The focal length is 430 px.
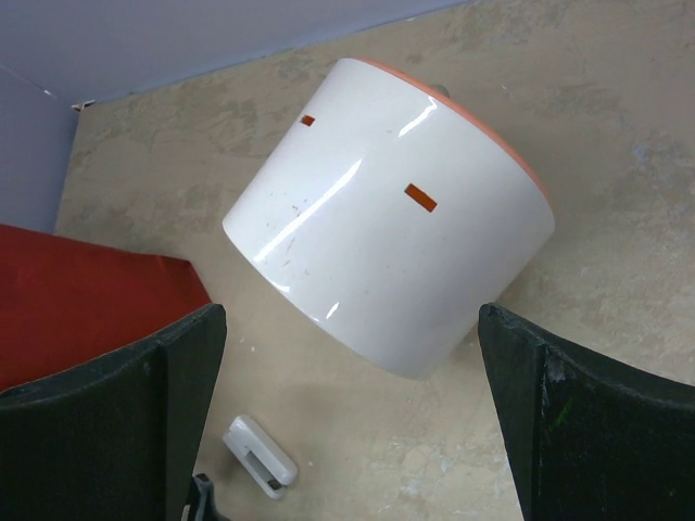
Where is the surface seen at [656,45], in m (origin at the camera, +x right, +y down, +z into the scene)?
(0.336, -0.247, 0.470)

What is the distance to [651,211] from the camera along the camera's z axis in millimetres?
435

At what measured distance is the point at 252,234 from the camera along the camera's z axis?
0.307 meters

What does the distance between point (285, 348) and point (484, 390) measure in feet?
0.833

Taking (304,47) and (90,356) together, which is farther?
(304,47)

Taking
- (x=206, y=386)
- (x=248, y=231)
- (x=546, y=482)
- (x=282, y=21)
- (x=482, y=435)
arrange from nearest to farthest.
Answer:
(x=546, y=482), (x=206, y=386), (x=248, y=231), (x=482, y=435), (x=282, y=21)

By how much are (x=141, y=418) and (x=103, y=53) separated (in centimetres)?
85.3

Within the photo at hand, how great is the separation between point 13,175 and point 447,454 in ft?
2.895

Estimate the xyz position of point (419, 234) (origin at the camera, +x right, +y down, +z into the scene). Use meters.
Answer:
(0.042, -0.020, 0.275)

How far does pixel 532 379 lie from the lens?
0.344 feet

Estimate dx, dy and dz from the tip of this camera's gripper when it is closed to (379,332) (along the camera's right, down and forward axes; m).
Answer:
(0.018, 0.028, 0.134)

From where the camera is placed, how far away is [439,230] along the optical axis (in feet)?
0.904

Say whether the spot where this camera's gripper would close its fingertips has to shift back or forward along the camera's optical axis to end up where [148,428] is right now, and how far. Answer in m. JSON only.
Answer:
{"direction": "back", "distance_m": 0.056}

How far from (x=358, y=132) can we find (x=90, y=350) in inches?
15.25

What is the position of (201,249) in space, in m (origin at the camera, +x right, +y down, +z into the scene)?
(-0.235, -0.026, 0.653)

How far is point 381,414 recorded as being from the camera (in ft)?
1.612

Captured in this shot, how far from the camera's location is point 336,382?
0.521 m

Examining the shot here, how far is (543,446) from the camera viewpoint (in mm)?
99

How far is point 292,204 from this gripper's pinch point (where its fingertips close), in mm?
164

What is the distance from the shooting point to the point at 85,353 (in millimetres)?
459

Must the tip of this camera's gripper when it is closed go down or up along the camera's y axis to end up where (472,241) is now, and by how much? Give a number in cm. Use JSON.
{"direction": "up", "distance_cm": 3.2}

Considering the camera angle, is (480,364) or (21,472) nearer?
(21,472)

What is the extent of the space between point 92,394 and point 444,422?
1.445ft

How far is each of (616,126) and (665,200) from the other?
9.8 cm

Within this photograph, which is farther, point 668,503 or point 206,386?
point 206,386

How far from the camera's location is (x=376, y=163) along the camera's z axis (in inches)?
11.00

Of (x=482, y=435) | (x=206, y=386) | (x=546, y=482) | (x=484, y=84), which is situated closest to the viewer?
(x=546, y=482)
